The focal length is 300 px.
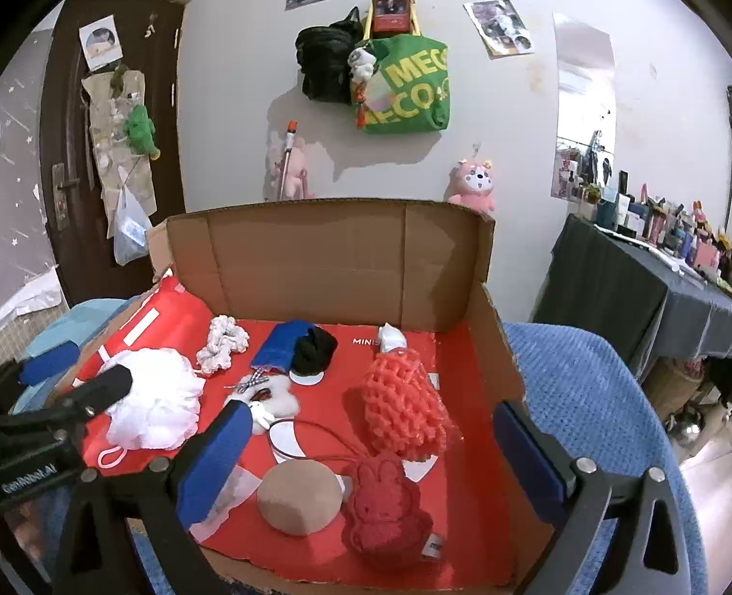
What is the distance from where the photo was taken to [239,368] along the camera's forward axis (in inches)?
10.33

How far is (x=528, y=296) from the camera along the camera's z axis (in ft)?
3.95

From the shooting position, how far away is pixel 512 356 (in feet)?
0.53

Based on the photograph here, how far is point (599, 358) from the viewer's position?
263 millimetres

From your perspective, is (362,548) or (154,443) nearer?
(362,548)

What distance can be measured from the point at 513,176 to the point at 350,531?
1199 mm

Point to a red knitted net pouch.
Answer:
(404, 408)

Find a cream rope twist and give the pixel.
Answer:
[223,345]

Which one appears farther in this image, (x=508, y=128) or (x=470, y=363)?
(x=508, y=128)

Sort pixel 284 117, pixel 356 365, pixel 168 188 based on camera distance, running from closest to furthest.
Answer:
pixel 356 365, pixel 284 117, pixel 168 188

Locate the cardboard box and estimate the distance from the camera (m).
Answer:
(322, 254), 0.288 m

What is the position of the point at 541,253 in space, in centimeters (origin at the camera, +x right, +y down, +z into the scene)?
(74.9, -20.1, 109.9)

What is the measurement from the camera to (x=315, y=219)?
27.1 cm

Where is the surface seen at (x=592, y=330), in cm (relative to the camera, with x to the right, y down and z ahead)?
(73.4, 9.3, 74.5)

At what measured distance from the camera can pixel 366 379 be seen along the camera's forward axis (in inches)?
7.72

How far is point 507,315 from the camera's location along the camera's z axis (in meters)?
1.27

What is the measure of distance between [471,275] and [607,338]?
28.77 inches

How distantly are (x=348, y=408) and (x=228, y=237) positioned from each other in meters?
0.21

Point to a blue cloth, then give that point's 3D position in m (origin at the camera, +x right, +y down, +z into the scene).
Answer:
(284,350), at (-0.078, 0.050, 0.269)

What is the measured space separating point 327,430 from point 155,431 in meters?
0.13

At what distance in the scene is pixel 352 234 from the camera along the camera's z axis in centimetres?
27.4

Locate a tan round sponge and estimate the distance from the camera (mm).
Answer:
(300, 500), 145 mm

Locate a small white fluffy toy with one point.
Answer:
(274, 398)
